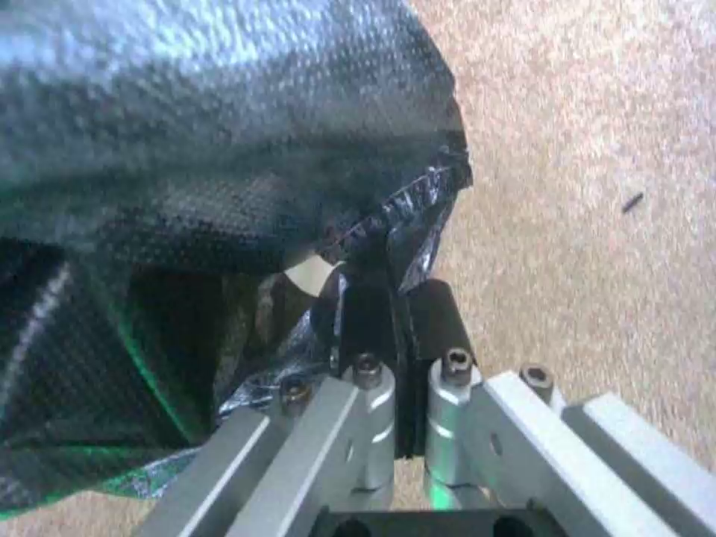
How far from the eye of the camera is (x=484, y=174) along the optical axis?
1.056 ft

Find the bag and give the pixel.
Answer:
(224, 150)
